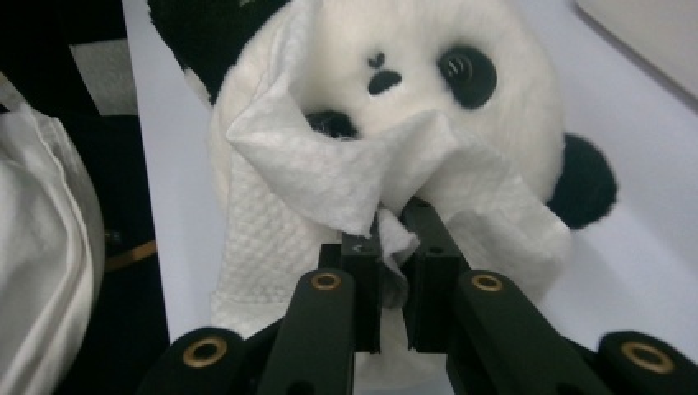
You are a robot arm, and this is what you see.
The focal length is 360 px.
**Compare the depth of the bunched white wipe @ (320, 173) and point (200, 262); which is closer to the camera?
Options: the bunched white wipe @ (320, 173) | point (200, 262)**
the bunched white wipe @ (320, 173)

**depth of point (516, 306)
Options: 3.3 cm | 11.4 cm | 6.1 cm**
6.1 cm

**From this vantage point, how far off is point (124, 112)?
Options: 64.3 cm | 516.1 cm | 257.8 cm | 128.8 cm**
128.8 cm

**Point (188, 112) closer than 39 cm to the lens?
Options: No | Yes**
Yes

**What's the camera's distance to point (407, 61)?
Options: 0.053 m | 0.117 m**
0.117 m

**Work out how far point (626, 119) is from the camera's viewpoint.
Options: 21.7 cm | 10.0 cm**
21.7 cm

